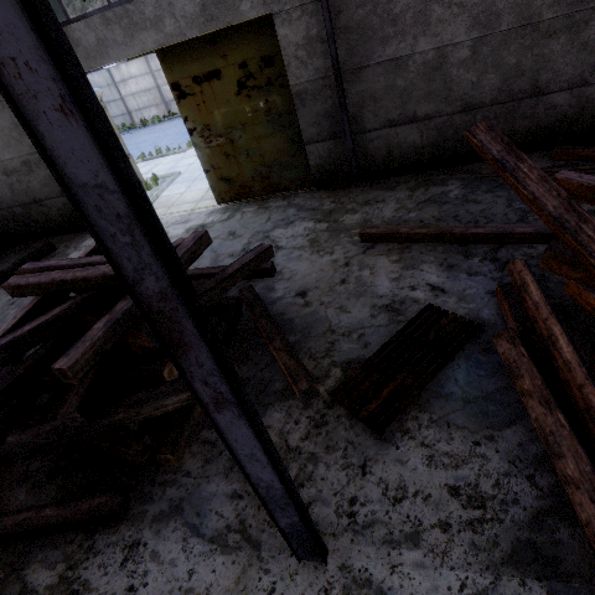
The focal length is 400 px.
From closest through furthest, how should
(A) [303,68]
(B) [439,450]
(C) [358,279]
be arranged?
(B) [439,450] → (C) [358,279] → (A) [303,68]

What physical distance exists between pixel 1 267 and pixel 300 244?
9362mm

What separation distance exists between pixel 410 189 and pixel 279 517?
291 inches

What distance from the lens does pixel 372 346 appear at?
17.7 feet

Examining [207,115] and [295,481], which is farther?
[207,115]

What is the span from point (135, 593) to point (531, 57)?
10149 millimetres

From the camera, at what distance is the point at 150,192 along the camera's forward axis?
13826mm

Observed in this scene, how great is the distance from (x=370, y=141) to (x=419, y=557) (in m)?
8.00

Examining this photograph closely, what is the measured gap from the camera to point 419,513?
368 centimetres

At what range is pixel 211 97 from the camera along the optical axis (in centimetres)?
910

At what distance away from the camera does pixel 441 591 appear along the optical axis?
3.22 m

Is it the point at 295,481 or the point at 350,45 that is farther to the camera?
the point at 350,45

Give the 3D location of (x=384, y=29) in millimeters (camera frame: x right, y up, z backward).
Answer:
(1706, 5254, -7529)

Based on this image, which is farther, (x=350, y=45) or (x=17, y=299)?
(x=17, y=299)

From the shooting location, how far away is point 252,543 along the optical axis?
12.6 ft

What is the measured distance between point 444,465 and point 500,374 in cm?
130

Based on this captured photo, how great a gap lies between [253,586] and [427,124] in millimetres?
8632

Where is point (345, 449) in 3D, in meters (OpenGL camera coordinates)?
(0.51, -1.62, -4.34)

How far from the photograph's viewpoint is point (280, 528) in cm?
325

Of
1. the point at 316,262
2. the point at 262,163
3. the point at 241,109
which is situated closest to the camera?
the point at 316,262

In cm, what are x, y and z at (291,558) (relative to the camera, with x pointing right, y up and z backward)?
(-5, -233, -367)

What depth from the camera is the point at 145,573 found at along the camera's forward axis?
3894mm

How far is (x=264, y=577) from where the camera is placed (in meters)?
3.61
